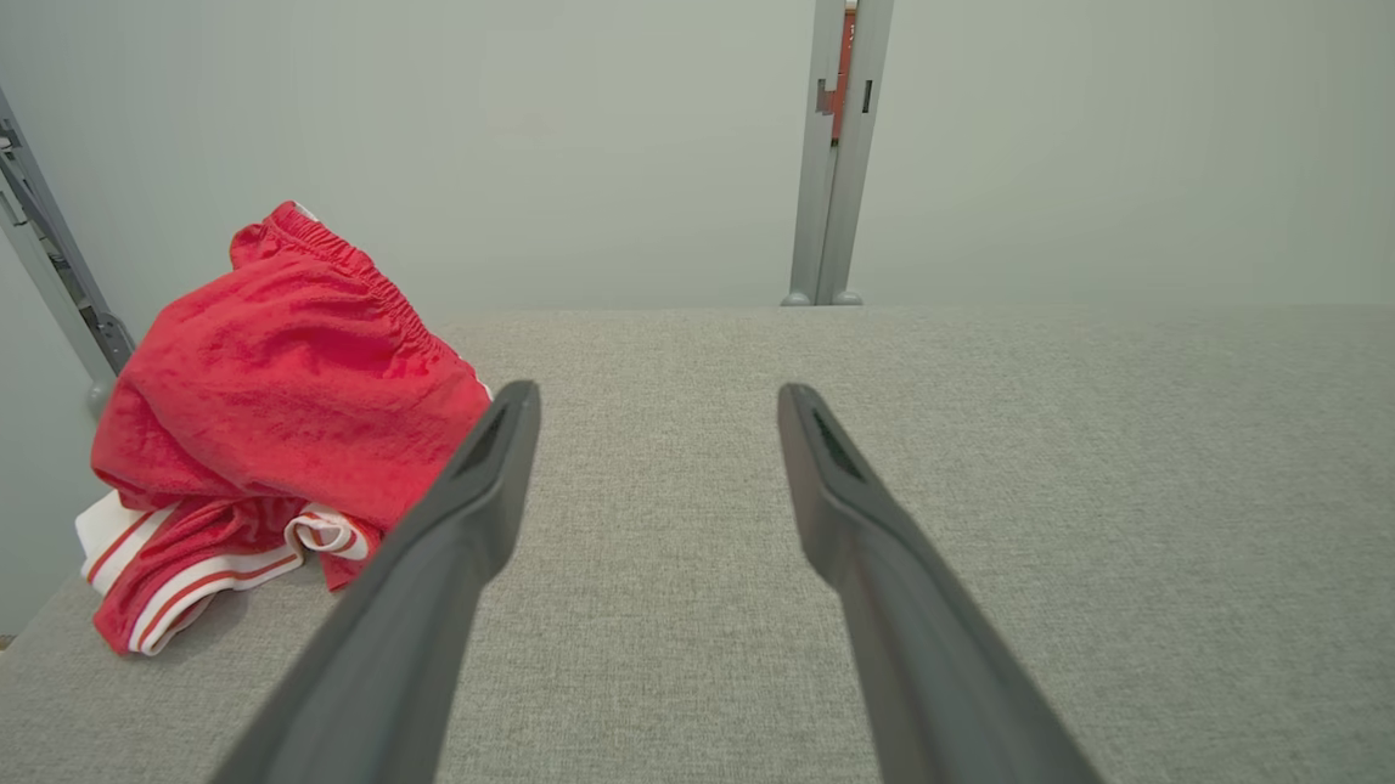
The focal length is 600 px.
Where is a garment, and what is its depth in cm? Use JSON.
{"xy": [297, 405], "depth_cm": 25.0}
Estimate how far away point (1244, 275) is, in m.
0.755
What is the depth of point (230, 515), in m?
0.259
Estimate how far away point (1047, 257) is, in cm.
75.3
